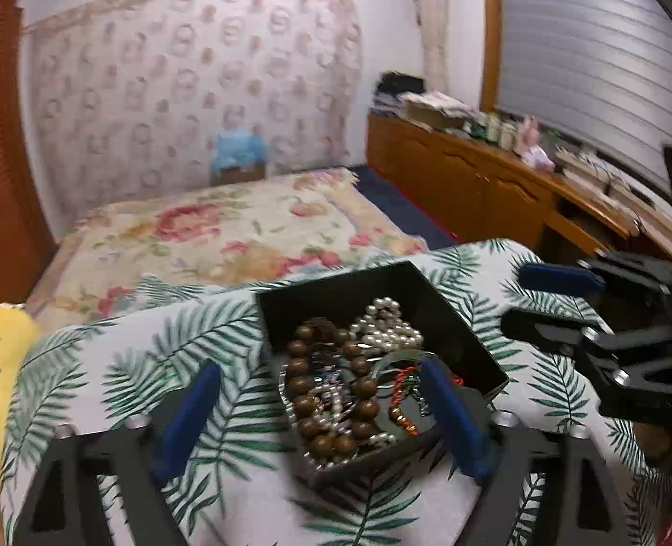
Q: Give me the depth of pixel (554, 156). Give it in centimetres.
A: Looks like 114.8 cm.
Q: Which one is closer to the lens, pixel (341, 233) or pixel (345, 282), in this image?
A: It looks like pixel (345, 282) is nearer.
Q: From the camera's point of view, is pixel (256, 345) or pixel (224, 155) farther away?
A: The more distant is pixel (224, 155).
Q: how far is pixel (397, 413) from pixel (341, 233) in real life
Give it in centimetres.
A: I get 78.1 cm.
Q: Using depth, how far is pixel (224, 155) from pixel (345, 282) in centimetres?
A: Around 182.5 cm, point to point.
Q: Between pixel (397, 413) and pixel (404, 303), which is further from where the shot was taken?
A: It would be pixel (404, 303).
